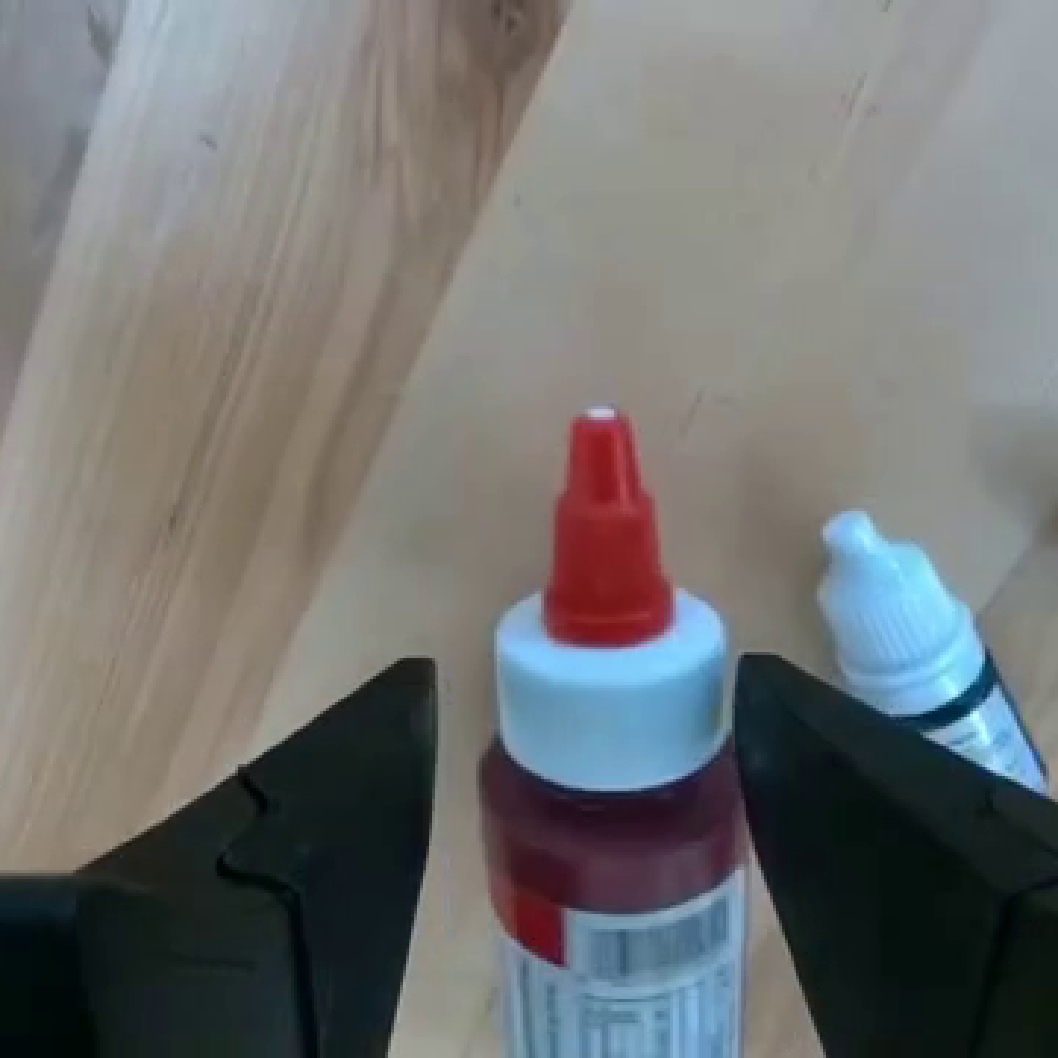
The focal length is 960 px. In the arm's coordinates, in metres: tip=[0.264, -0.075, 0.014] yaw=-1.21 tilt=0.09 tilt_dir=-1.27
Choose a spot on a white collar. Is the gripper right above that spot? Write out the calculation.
White collar: pixel (612, 700)
Spot straight below the gripper: (593, 703)
Error right in the picture ≈ 0.000 m
Error up in the picture ≈ 0.005 m
Picture right, in the arm's axes = (cos(yaw), sin(yaw)) = (cos(-1.21), sin(-1.21)) = (0.353, -0.936)
Picture up, in the arm's axes = (-sin(yaw), cos(yaw)) = (0.936, 0.353)
Move = error right · picture right + error up · picture up = 0.000 · (0.353, -0.936) + 0.005 · (0.936, 0.353) = (0.005, 0.002) m
New position = tip + move = (0.264, -0.075) + (0.005, 0.002) = (0.269, -0.073) m
Length of the move = √(0.005² + 0.002²) = 0.005 m
Lined up (within 0.02 m)? 0.005 < 0.02, so yes
